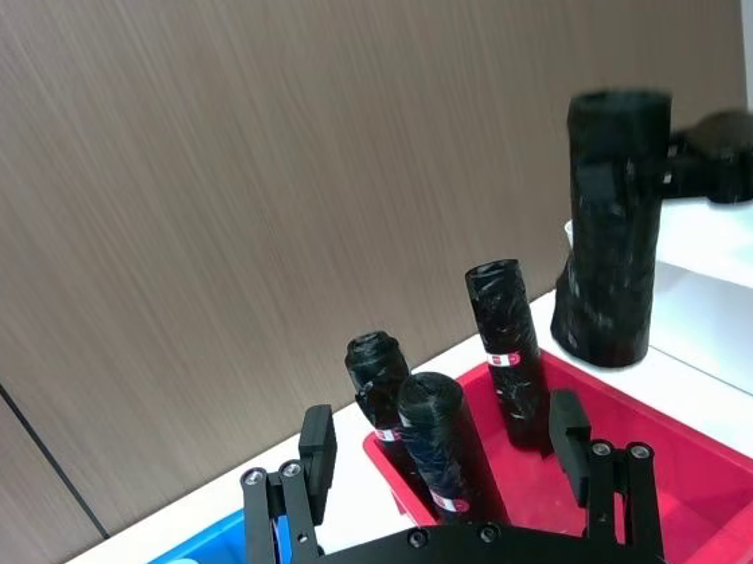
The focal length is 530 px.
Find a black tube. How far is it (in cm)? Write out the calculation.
Pixel: (440, 435)
Edge pixels: (418, 463), (479, 441)
Size in the image = √((479 - 418)² + (463 - 441)²) = 65 px
Physical size ≈ 3.9 cm
Distance = focal length × physical size / size in the image = 530 × 3.9 / 65 = 31.8 cm
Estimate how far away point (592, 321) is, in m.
0.291
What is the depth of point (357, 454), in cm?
52.5
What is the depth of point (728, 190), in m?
0.226
